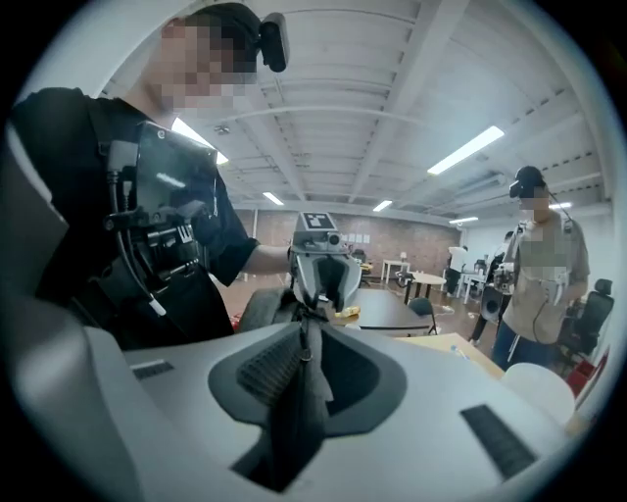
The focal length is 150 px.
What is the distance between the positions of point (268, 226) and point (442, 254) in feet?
19.144

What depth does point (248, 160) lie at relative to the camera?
9.681 ft

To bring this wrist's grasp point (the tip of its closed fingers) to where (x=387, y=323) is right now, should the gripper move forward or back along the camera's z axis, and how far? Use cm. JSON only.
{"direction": "forward", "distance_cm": 78.6}

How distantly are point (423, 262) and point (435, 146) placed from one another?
3.593 m

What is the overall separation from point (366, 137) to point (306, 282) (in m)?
2.864

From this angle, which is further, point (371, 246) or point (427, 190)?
point (371, 246)

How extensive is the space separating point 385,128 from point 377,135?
0.707 feet

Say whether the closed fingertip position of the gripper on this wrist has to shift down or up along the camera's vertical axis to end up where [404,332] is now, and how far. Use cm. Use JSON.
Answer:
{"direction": "down", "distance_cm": 50.9}

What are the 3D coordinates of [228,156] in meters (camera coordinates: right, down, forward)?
(-1.880, -2.090, 2.729)

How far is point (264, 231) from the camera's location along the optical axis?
4.537 meters

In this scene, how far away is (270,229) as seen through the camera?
4.529 meters

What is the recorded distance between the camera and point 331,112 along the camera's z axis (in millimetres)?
1639

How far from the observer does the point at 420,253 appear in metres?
4.182

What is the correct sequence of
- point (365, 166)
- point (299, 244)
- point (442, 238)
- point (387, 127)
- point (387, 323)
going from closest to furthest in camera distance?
1. point (299, 244)
2. point (387, 323)
3. point (387, 127)
4. point (365, 166)
5. point (442, 238)

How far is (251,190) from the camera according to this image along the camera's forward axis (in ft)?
13.537

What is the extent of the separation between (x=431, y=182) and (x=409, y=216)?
64.25 inches

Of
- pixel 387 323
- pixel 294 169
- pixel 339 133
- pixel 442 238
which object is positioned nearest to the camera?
pixel 387 323

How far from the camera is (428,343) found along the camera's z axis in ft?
2.050

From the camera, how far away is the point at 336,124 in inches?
73.64

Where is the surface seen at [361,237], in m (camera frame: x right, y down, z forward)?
(1.513, -0.366, 4.469)

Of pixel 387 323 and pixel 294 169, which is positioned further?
pixel 294 169

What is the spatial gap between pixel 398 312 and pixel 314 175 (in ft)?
11.886

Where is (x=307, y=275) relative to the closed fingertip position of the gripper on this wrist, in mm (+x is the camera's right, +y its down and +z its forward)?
(0, -18, 92)

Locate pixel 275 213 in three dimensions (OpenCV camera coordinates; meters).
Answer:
(-1.166, -1.149, 4.528)

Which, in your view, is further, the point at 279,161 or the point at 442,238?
the point at 442,238

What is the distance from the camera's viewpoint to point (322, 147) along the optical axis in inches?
98.96

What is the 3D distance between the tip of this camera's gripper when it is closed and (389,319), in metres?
1.104
